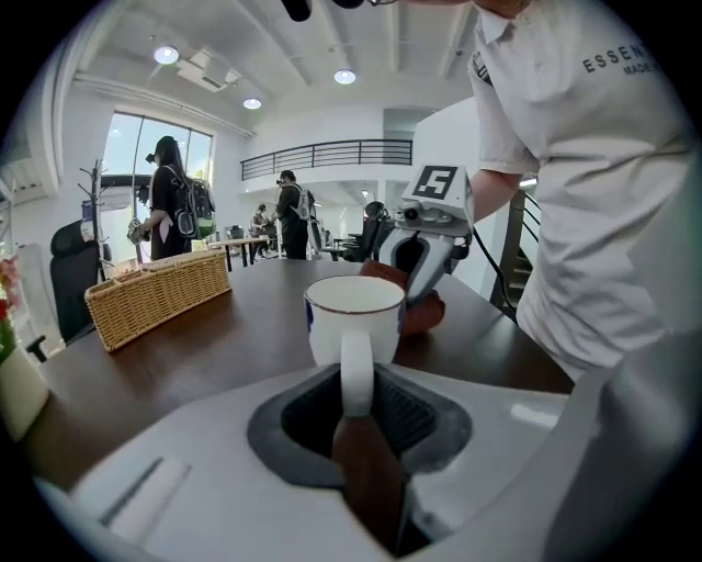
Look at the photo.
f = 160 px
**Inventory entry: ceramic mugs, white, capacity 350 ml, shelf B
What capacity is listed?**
350 ml

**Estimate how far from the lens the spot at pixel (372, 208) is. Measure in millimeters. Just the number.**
1624

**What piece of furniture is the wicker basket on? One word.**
Table

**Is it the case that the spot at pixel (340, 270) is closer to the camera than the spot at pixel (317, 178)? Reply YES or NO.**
YES

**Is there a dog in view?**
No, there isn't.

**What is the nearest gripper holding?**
It is holding a white mug by its handle.

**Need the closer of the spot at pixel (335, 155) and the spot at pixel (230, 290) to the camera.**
spot at pixel (230, 290)

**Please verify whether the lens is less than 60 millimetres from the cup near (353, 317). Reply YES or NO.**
NO

